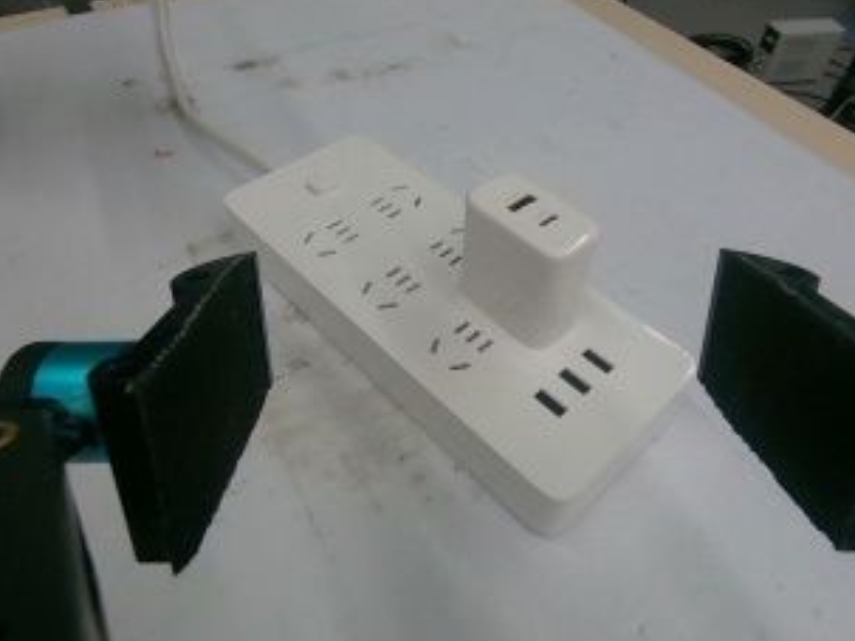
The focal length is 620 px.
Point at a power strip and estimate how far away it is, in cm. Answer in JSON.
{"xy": [534, 376], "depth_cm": 22.9}
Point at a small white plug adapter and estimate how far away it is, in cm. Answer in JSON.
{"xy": [531, 235], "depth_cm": 20.6}
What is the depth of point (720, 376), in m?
0.113
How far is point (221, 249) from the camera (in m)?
0.314
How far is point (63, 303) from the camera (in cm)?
28.9
